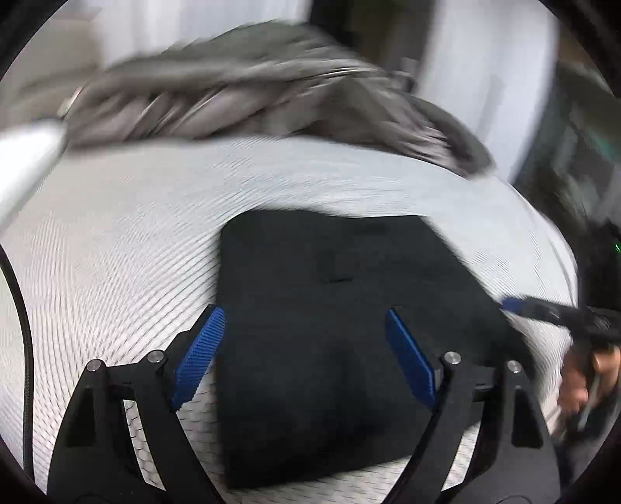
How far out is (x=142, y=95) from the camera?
0.41 meters

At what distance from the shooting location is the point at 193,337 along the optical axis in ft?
0.27

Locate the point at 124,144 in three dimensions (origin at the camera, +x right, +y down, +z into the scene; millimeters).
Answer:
(-492, -280, 474)

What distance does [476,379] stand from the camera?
5.3 cm

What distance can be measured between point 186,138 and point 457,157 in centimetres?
89.0

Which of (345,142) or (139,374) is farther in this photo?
(345,142)

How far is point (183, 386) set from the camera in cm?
6.2

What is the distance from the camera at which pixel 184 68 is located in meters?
0.41

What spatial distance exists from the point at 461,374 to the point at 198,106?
2.145 ft

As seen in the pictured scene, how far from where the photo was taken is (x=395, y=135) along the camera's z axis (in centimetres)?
61.4

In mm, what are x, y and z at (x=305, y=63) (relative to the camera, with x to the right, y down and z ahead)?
(1, -489, 505)

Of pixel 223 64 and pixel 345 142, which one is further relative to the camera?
pixel 345 142

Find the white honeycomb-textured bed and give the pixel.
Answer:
(117,251)

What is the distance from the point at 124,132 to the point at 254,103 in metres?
0.36

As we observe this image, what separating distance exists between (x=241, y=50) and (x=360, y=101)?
0.35 metres

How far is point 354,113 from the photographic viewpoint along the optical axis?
57.6cm

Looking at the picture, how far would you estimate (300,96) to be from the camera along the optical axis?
21.10 inches

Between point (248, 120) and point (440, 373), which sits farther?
point (248, 120)
